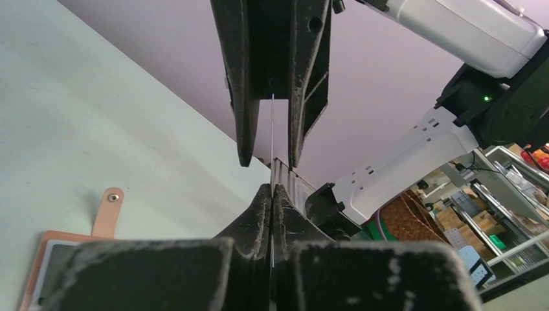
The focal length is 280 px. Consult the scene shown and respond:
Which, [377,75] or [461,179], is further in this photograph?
[461,179]

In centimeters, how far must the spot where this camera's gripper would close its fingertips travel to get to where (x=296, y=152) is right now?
2.5

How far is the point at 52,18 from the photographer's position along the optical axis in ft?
1.613

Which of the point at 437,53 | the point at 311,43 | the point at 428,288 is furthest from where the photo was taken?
the point at 437,53

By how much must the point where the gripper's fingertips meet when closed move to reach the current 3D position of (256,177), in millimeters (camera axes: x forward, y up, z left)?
(465, -28, 41)

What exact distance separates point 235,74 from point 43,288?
0.780 feet

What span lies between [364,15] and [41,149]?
0.603m

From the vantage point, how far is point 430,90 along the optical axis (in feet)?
2.130

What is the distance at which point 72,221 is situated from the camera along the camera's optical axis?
0.932 ft

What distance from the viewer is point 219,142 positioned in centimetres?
60.8

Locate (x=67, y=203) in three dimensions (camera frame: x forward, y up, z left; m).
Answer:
(0.293, -0.050, 0.223)

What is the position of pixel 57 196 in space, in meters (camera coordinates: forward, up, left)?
(0.291, -0.043, 0.230)

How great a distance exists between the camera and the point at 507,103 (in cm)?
30.6

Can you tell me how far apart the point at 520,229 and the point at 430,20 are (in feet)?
13.519

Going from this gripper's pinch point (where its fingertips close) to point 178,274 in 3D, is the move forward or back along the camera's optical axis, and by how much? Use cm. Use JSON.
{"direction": "back", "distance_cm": 11.8}

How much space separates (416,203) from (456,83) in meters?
0.559

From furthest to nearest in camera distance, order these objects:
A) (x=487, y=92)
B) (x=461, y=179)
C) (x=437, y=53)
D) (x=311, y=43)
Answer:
(x=461, y=179)
(x=437, y=53)
(x=487, y=92)
(x=311, y=43)

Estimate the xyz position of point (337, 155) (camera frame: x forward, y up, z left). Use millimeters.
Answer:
(754, 1, -167)

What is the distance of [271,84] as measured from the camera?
0.211 metres

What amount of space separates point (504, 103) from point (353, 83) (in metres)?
0.376

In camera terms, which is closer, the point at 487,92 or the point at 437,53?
the point at 487,92

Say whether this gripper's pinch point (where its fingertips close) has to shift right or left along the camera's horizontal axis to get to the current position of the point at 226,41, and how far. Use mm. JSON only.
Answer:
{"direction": "left", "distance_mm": 27}

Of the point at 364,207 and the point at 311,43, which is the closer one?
the point at 311,43

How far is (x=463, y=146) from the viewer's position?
0.348 meters

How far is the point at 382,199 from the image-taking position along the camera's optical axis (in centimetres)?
39.7

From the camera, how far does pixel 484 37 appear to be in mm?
280

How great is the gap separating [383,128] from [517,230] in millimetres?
3708
